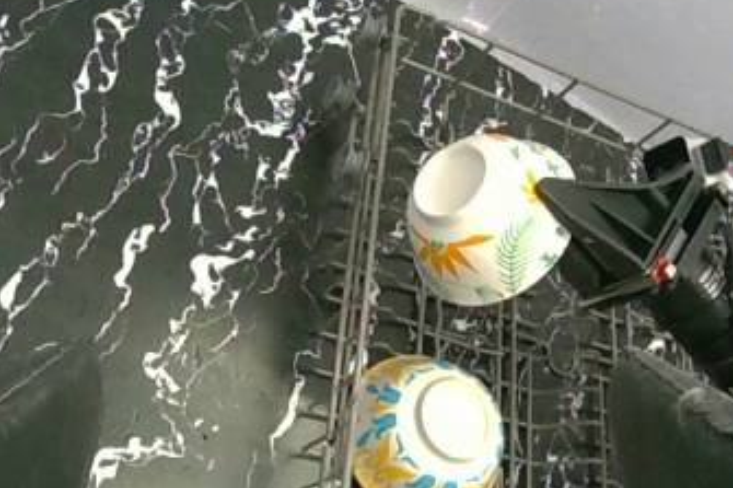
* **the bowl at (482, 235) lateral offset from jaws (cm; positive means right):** +7.2
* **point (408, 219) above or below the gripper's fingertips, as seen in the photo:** above
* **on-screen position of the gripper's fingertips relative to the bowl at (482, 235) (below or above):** below
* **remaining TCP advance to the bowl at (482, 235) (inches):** 10.3
